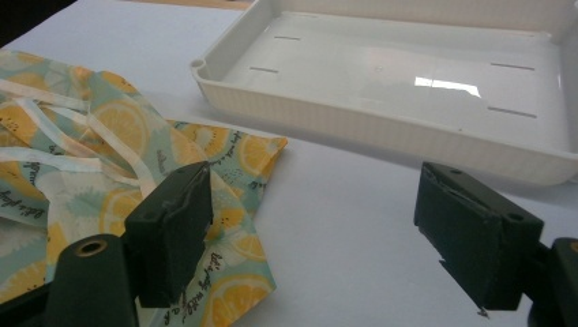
Of point [119, 111] and point [236, 275], the camera is farther from point [119, 111].
Of point [188, 260] and point [340, 198], the camera is farther from point [340, 198].
The distance from the camera to point [385, 147] is 23 centimeters.
In camera coordinates, point [359, 115] has a depth of 22 centimeters.
In camera coordinates, point [567, 225] has a depth of 19 centimeters.
